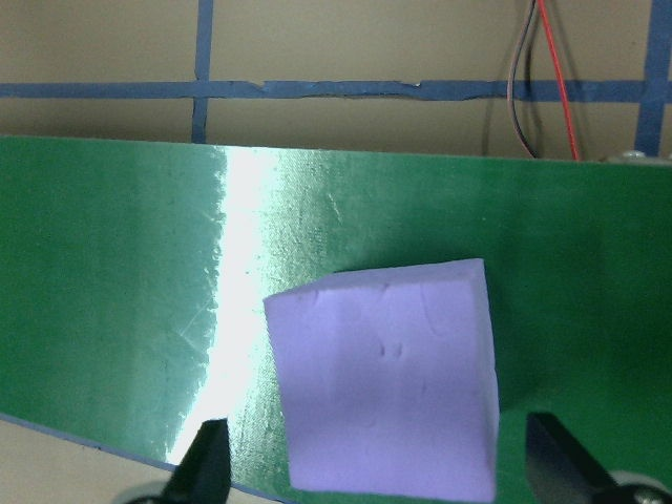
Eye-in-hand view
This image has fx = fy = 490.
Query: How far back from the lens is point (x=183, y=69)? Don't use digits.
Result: two hundred ninety-two millimetres
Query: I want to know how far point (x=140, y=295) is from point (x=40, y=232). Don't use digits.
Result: sixty-six millimetres
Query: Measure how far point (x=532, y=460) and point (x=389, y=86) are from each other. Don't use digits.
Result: one hundred eighty-nine millimetres
